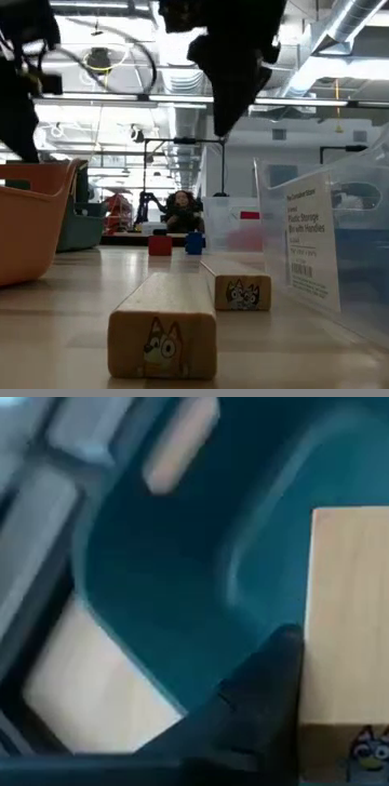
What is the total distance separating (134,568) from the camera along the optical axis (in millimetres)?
243

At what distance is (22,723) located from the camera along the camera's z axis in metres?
0.326

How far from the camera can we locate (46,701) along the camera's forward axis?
33.5cm

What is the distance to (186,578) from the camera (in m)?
0.261

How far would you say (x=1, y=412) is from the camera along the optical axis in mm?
1967

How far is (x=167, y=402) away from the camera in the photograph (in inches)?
8.63

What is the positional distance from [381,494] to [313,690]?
16.9cm

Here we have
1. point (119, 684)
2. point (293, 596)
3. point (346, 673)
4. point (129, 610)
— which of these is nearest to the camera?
point (346, 673)

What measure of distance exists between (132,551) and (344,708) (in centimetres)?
17.5

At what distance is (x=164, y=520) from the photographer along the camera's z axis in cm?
25.2

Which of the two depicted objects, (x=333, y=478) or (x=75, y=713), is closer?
(x=333, y=478)

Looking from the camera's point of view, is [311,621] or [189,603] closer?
[311,621]

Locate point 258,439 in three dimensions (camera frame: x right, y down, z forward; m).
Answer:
(0.031, -0.073, 0.252)

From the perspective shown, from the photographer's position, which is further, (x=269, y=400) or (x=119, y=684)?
(x=119, y=684)

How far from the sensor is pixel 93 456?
1.043 ft

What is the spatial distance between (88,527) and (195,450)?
5.7 cm

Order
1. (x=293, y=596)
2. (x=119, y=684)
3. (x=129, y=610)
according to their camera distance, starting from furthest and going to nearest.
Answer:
(x=119, y=684)
(x=293, y=596)
(x=129, y=610)

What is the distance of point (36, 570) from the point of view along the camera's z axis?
1.094 feet

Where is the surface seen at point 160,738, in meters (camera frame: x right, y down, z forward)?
(-0.004, 0.017, 0.066)

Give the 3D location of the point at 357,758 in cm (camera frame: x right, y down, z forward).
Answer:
(2.5, 2.6, 8.1)

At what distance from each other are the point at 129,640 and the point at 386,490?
0.128 m

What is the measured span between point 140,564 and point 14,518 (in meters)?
1.696

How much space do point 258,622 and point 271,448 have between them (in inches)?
3.37
